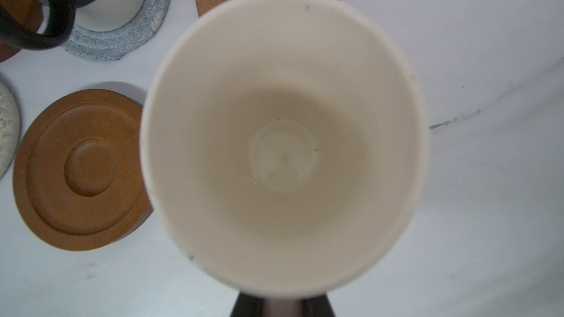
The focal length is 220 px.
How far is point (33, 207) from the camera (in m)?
0.16
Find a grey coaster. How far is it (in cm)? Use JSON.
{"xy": [93, 46], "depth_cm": 17.9}
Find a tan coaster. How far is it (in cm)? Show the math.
Location: (83, 203)
Edge pixels: (73, 93), (86, 249)
Size in the image = sqrt((86 - 73)^2 + (249 - 93)^2) = 157 px
Real size: about 10.6 cm
Depth = focal length * real size / size in the image = 220 * 10.6 / 157 = 14.9 cm
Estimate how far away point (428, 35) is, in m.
0.18
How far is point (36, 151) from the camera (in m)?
0.16
